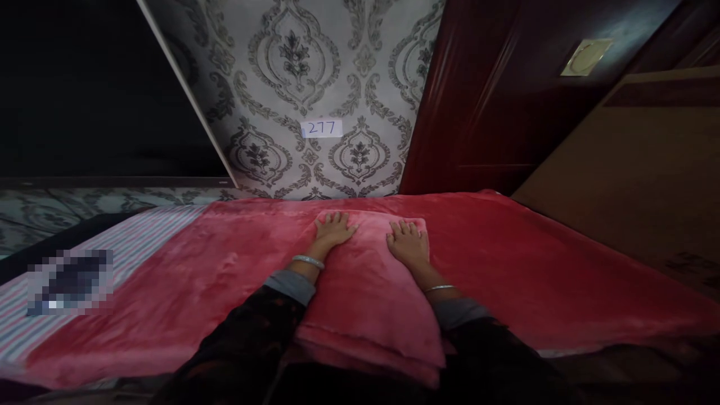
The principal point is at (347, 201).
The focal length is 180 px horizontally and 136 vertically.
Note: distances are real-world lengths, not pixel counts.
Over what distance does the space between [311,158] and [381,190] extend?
33.0cm

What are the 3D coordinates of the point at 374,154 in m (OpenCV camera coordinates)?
(0.098, -0.225, 0.646)

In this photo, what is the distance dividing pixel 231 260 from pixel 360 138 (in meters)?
0.59

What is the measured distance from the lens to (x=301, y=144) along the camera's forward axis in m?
0.60

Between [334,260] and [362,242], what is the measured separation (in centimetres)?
9.2

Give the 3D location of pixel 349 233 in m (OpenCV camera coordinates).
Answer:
(0.006, 0.104, 0.464)

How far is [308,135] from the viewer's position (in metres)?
0.58

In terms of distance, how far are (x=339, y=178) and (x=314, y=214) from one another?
209 millimetres

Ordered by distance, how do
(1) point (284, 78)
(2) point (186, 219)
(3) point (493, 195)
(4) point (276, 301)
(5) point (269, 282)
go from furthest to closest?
1. (3) point (493, 195)
2. (2) point (186, 219)
3. (1) point (284, 78)
4. (5) point (269, 282)
5. (4) point (276, 301)

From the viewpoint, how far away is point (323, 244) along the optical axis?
41.2 cm

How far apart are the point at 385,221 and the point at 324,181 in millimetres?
325

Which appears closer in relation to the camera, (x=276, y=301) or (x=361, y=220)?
(x=276, y=301)

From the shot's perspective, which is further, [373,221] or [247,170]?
[247,170]

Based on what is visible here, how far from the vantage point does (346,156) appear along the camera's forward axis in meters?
0.64

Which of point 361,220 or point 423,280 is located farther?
point 361,220

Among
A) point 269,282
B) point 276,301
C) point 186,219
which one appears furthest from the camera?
point 186,219

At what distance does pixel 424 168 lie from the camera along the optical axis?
26.23 inches

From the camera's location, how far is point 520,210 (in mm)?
654

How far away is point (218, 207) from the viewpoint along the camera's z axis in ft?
2.21

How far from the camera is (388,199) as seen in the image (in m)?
0.73

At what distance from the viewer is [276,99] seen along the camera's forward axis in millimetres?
506

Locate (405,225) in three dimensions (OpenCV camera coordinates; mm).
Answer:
(170, 86, 521)

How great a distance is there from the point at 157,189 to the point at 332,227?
2.423 ft
